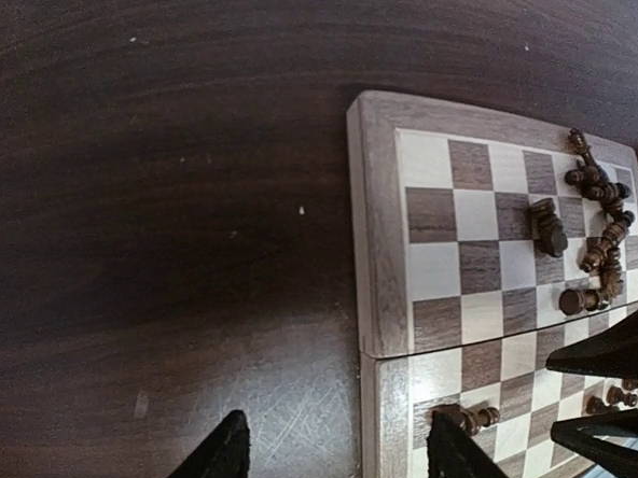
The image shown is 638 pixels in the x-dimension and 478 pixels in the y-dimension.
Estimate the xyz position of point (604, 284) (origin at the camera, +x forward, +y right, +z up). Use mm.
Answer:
(215, 215, -34)

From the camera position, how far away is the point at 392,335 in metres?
0.177

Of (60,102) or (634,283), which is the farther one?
(634,283)

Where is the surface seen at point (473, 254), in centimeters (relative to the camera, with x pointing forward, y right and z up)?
(19.2, 8.7, -0.9)

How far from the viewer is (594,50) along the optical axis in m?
0.284

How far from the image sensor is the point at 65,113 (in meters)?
0.171

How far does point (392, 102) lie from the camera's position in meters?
0.189

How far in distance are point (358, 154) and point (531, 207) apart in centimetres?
11.4

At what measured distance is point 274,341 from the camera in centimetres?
18.9

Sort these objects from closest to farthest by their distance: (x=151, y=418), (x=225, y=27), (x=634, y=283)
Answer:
1. (x=151, y=418)
2. (x=225, y=27)
3. (x=634, y=283)

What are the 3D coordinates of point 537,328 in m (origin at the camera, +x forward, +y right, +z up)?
(0.199, 0.140, -0.058)

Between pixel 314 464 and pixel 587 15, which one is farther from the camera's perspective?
pixel 587 15

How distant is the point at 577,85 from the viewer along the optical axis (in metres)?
0.266

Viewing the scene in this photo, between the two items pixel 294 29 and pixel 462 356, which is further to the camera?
pixel 294 29

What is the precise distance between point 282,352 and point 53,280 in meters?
0.135

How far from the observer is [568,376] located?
0.671ft

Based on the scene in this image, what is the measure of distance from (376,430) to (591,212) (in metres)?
0.219

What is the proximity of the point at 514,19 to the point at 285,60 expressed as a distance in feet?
0.730

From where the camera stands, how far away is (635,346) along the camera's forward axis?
0.360 ft

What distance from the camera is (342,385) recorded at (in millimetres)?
194

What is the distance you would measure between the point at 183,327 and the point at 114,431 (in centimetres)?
7.7

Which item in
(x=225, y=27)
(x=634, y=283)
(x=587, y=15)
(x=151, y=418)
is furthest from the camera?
(x=587, y=15)

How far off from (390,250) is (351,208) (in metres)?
0.037
